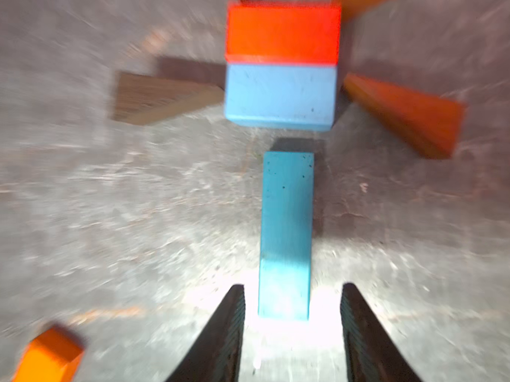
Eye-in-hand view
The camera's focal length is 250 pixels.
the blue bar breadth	29 millimetres
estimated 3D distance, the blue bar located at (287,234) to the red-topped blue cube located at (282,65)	86 millimetres
